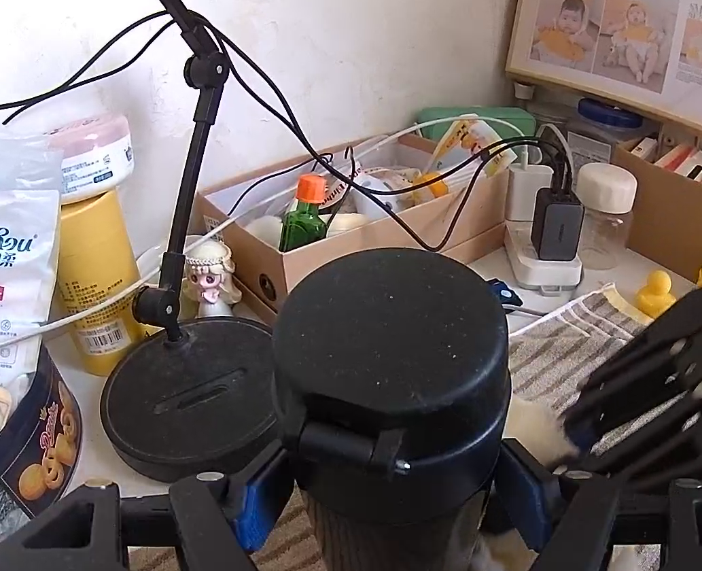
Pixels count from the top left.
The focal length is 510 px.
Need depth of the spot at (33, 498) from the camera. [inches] about 11.2 inches
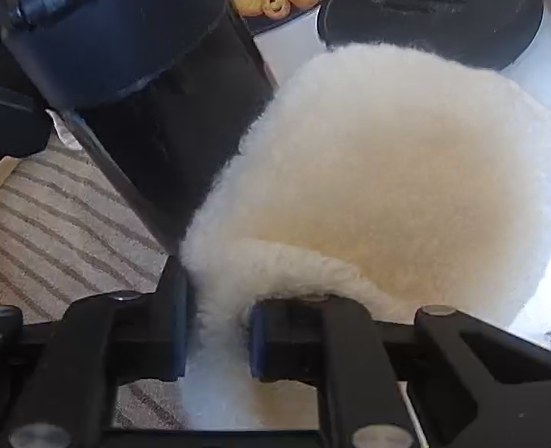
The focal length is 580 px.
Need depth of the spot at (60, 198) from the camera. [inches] about 16.9 inches
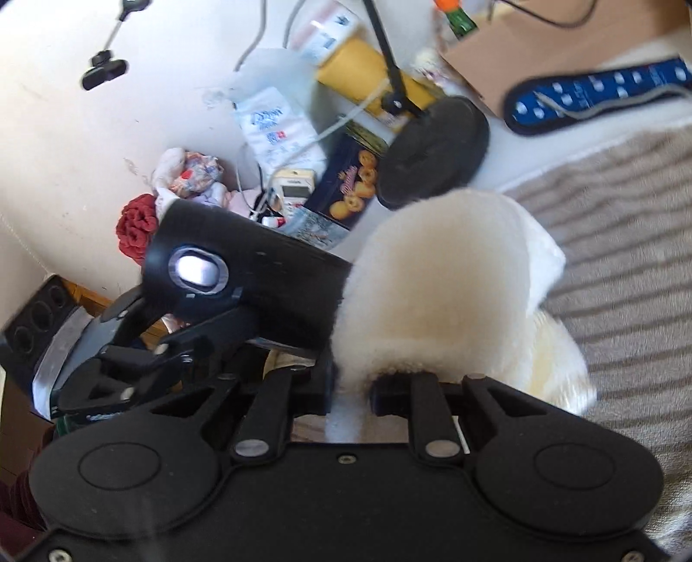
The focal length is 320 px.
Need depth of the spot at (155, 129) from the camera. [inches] about 23.7 inches
